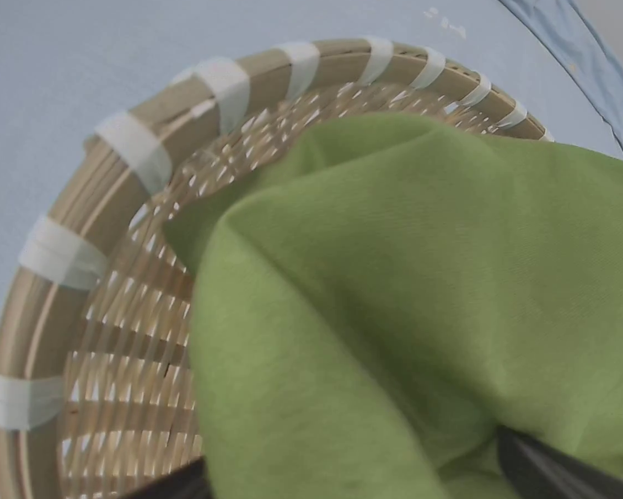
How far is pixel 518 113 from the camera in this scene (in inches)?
4.02

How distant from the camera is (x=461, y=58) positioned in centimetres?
21.8

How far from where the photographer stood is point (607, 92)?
29.2 centimetres

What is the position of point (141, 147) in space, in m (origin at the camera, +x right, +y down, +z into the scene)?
(-0.036, -0.022, 0.058)

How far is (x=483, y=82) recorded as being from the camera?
95 millimetres

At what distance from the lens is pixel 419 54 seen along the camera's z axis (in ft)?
0.278

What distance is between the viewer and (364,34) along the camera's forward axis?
0.196 m

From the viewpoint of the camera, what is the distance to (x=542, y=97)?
9.68 inches

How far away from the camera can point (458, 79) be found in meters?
0.093

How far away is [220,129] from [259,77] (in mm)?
16

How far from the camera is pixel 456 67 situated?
91 mm

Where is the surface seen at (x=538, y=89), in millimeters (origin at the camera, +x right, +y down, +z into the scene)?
(247, -201, 248)

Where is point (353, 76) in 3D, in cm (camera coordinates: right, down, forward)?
(1.1, -5.6, 8.6)

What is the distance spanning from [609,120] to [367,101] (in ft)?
1.750

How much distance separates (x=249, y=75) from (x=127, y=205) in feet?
0.133
